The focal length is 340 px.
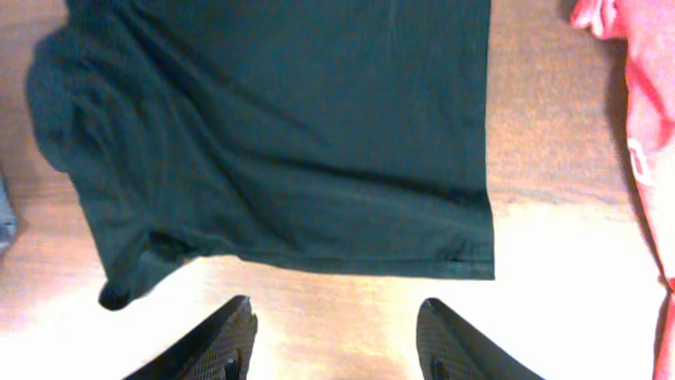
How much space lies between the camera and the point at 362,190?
0.383m

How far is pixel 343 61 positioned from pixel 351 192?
15.0 cm

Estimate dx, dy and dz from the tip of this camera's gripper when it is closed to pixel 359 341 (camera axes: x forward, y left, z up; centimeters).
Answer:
(30.4, -2.9, -14.3)

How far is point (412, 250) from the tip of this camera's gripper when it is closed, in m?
0.297

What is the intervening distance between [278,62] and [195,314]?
341 mm

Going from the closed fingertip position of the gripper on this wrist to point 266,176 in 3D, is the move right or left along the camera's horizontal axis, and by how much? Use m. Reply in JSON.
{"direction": "left", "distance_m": 0.081}

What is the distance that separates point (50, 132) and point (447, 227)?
0.554 metres

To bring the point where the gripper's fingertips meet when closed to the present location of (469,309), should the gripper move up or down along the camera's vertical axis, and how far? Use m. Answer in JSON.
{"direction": "down", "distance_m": 0.096}

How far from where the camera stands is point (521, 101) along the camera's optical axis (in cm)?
35.0

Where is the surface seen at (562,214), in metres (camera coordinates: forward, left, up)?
(0.344, -0.231, -0.026)

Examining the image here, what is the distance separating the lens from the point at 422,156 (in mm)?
374

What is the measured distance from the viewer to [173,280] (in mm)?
459

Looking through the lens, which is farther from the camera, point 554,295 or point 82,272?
point 82,272

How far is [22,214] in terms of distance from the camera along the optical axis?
1.717ft

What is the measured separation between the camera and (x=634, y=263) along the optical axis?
329 mm

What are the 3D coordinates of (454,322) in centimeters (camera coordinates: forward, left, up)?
(7.5, -2.6, -2.9)

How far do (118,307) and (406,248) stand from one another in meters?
0.406

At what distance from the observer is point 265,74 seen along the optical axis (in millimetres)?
416

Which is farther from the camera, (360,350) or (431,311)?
(360,350)

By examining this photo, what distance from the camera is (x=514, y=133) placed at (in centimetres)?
35.2

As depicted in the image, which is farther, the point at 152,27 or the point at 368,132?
the point at 152,27

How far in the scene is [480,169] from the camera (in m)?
0.360

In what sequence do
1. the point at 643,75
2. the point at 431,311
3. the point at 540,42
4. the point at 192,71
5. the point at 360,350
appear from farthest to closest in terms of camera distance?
the point at 192,71, the point at 360,350, the point at 540,42, the point at 643,75, the point at 431,311

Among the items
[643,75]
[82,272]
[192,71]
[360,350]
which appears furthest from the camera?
[82,272]

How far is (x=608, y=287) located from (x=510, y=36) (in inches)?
10.65

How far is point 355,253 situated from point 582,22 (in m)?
0.322

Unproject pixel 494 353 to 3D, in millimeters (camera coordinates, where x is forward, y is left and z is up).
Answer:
(62, -29, -30)
